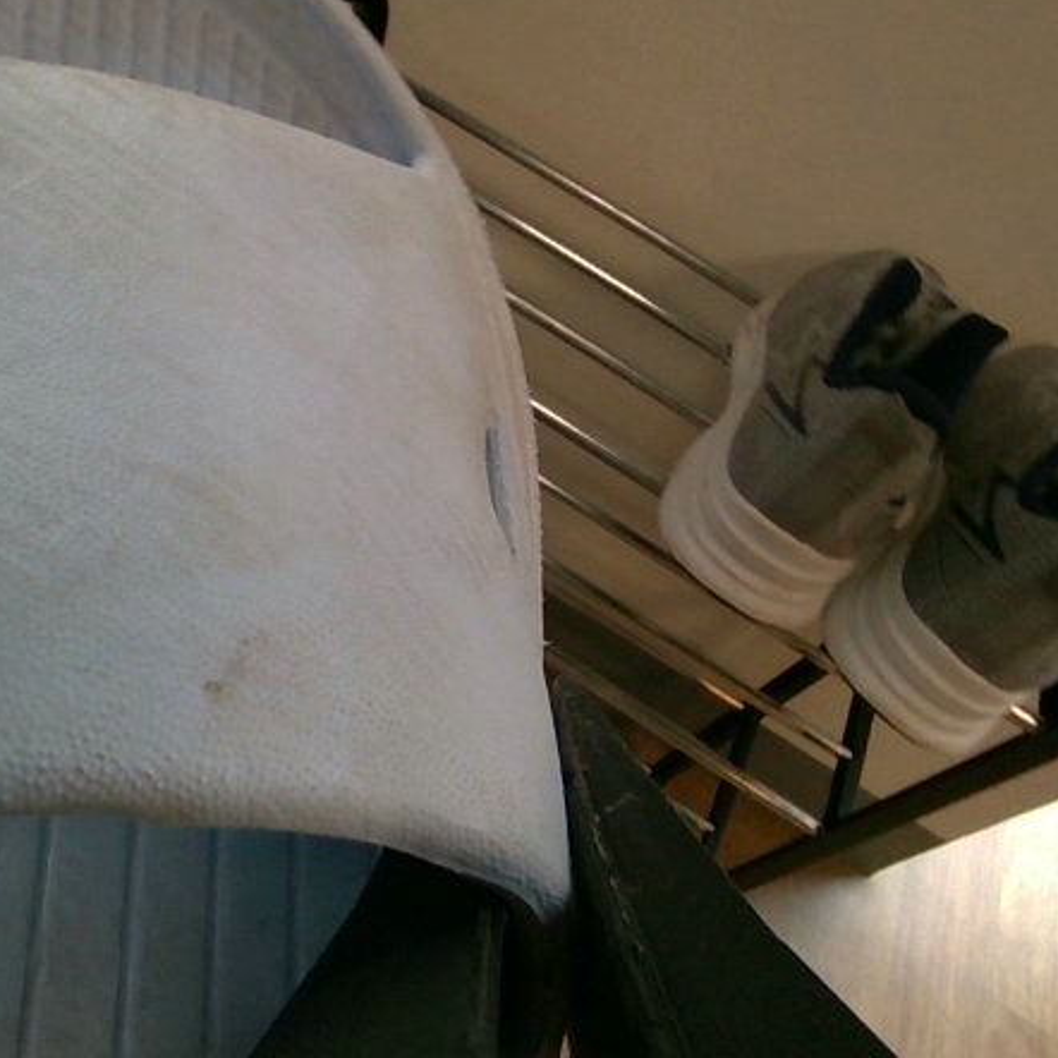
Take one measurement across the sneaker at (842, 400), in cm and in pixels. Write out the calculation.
Real span ≈ 18.2 cm
Edge pixels: (742, 608), (911, 259)
Span in pixels = √((911 - 742)² + (608 - 259)²) = 388 px
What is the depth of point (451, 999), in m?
0.058
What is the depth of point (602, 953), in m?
0.069
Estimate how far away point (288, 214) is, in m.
0.079
